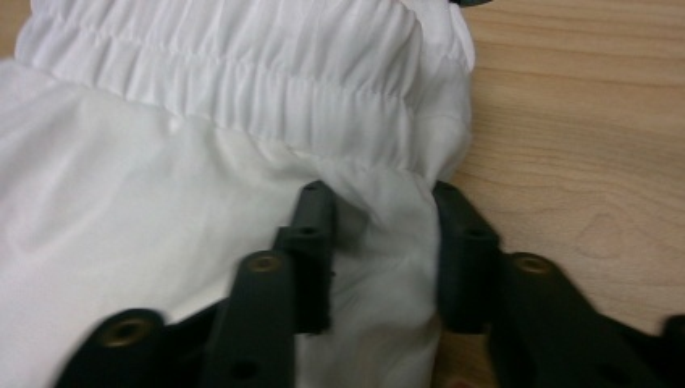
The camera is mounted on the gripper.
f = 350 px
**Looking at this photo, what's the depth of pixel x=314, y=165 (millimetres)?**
108

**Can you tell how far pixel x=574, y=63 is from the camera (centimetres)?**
12.5

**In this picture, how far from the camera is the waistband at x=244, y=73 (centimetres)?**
12.6

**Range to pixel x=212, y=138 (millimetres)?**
128

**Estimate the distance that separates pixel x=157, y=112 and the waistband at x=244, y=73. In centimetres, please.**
4.5

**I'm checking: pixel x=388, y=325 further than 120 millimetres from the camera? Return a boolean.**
False

